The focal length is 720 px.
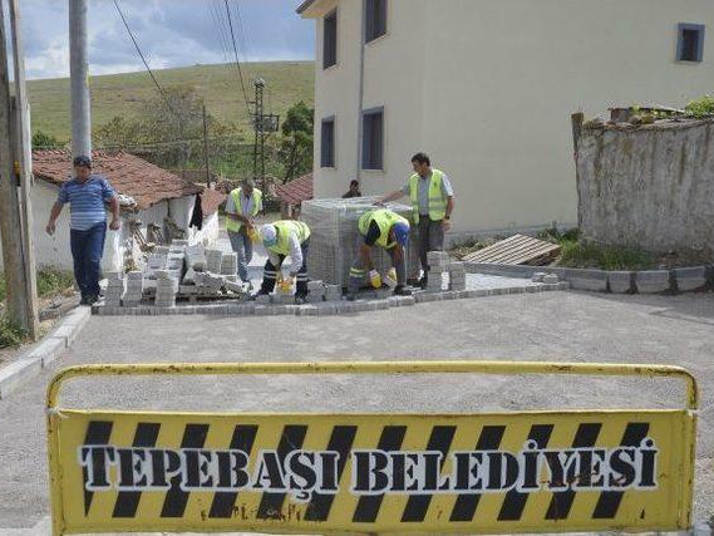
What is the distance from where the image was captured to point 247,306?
348 inches

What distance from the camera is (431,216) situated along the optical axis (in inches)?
394

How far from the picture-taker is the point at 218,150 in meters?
57.8

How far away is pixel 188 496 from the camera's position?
2.91 metres

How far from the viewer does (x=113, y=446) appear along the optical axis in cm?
287

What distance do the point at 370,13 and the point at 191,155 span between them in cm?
3927

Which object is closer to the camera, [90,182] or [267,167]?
[90,182]

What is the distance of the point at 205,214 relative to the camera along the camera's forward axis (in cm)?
2737

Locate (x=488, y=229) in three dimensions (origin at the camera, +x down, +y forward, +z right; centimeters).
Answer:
(-80, 1476, 270)

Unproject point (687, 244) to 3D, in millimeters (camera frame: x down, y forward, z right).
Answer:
(-338, 10167, 4673)

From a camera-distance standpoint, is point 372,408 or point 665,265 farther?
point 665,265

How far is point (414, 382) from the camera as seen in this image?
5.94 meters

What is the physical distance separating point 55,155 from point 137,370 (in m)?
14.3

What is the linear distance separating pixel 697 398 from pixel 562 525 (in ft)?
2.48

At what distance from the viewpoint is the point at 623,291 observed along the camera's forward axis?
9.93 metres

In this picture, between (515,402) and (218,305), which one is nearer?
(515,402)

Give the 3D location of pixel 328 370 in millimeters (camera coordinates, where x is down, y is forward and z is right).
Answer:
(410, 2876, -115)

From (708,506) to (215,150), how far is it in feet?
184

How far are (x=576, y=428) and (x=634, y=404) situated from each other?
9.09 ft

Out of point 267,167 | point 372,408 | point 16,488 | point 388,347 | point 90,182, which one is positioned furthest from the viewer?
point 267,167

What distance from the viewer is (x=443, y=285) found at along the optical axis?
1036 cm

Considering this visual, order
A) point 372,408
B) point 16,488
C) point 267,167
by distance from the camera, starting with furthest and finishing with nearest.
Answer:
1. point 267,167
2. point 372,408
3. point 16,488

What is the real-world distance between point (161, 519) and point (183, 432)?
0.38m
